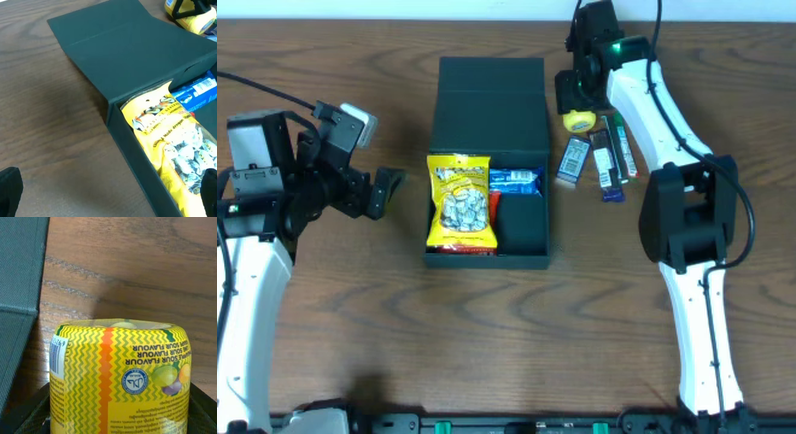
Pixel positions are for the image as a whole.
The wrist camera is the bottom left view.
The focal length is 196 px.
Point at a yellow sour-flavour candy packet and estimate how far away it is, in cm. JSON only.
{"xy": [119, 376], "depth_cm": 6.0}
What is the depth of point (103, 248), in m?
0.11
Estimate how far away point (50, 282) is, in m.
0.11
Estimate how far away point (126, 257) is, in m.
0.11
